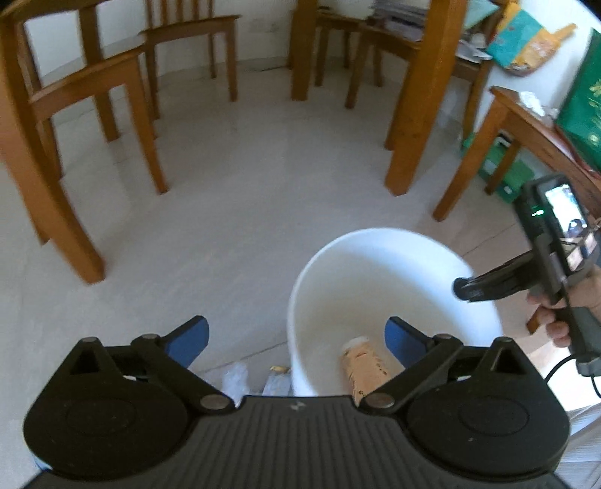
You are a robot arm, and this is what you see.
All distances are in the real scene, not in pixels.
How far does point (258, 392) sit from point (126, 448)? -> They're about 17.3 inches apart.
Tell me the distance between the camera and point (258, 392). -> It's about 17.2 inches away.
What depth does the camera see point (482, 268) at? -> That's 29.2 inches.
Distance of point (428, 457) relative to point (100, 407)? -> roughly 3.0 inches
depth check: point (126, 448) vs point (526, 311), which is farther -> I think point (526, 311).
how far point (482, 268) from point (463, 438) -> 33.9 inches or so.
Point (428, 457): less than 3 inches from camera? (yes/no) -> Yes.
